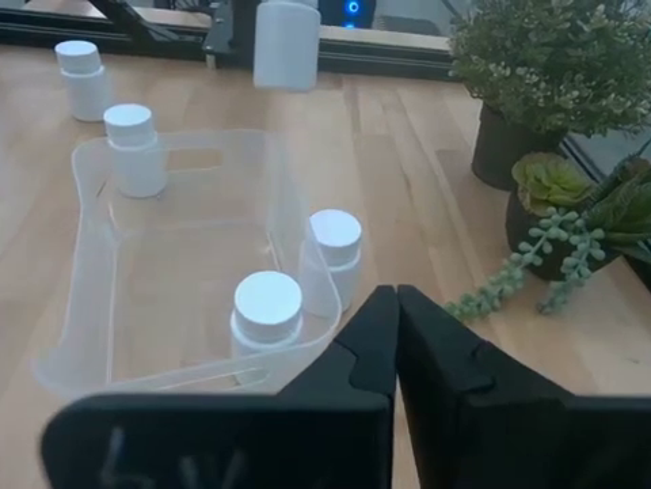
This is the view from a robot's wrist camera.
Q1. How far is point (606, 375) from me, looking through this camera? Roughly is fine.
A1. Maybe 30 centimeters.

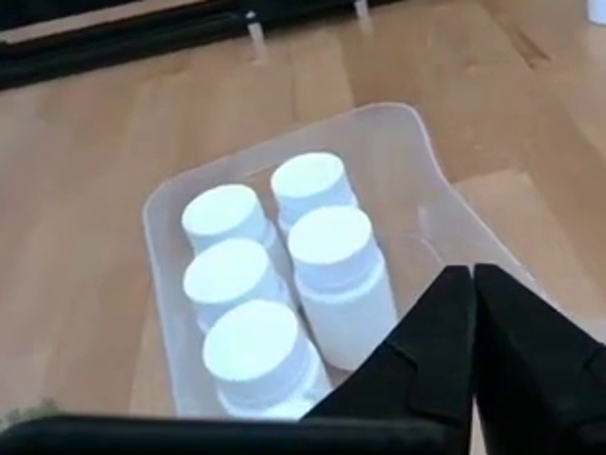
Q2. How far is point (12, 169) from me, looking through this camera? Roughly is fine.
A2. Maybe 53 centimeters.

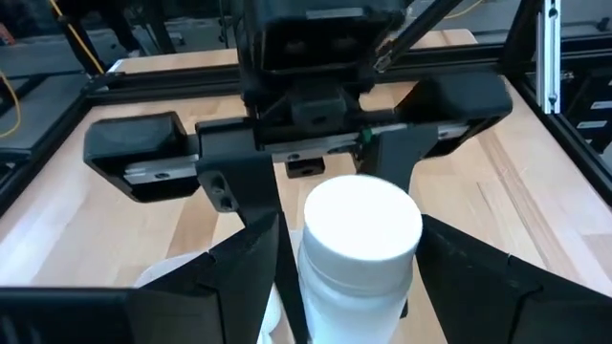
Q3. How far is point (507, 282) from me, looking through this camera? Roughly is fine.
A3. Maybe 6 centimeters.

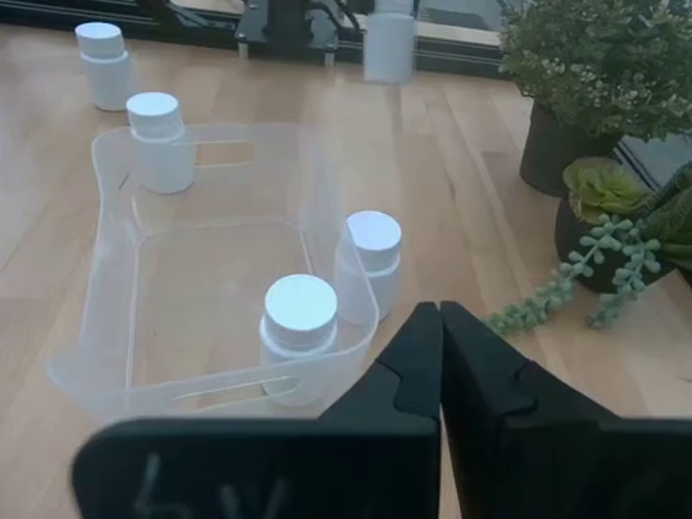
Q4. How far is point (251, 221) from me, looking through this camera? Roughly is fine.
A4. Maybe 38 centimeters.

